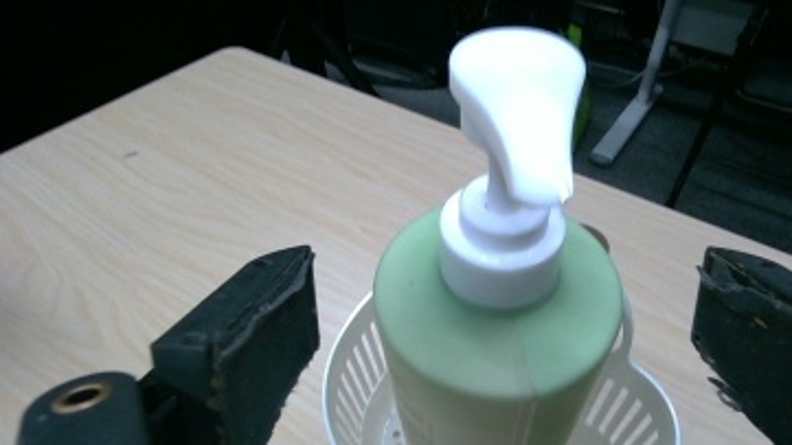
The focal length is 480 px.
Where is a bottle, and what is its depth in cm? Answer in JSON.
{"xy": [499, 294], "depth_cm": 12.6}
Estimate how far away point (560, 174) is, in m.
0.076
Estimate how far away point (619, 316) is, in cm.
14.3
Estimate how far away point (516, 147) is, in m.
0.079
